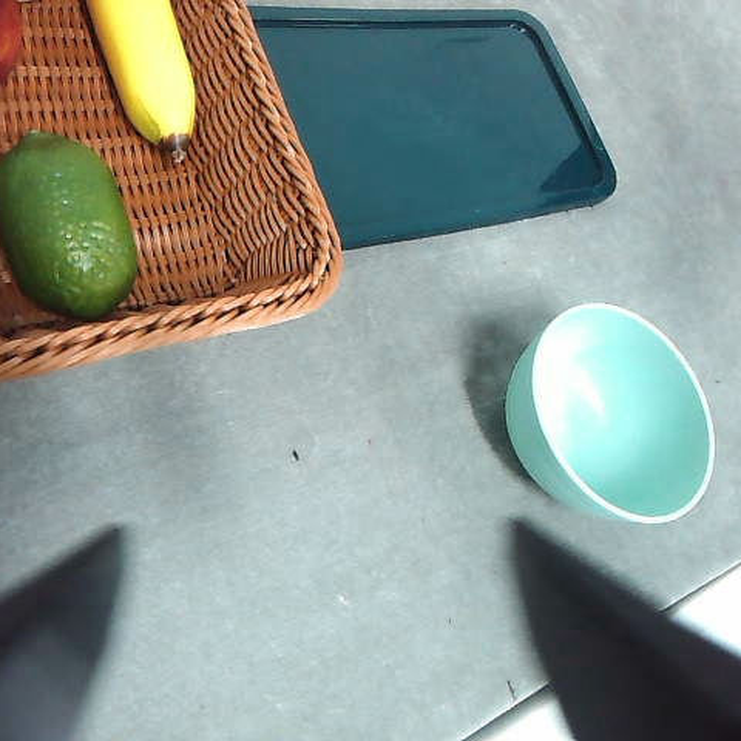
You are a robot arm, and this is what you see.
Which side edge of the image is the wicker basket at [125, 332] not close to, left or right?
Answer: Right.
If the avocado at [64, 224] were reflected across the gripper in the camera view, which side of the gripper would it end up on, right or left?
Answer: Right.
